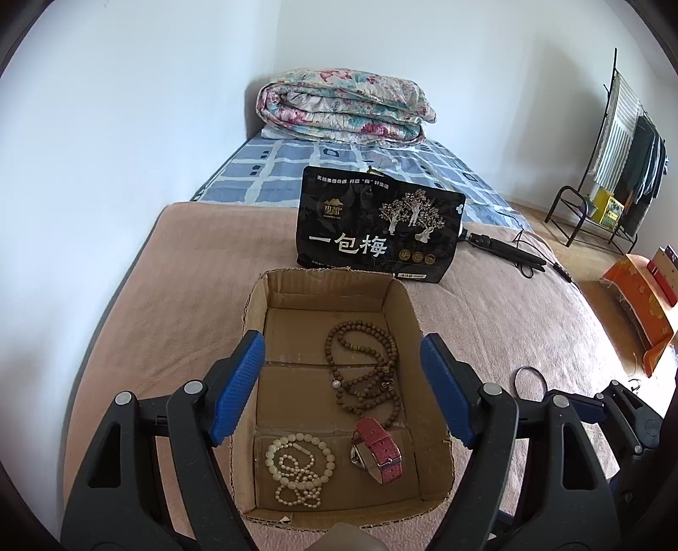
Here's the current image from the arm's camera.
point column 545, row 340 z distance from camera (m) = 0.330
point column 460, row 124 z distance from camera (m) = 1.368
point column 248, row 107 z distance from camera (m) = 0.881
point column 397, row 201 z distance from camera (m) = 0.343
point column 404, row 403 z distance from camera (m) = 0.245
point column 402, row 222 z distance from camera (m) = 0.359
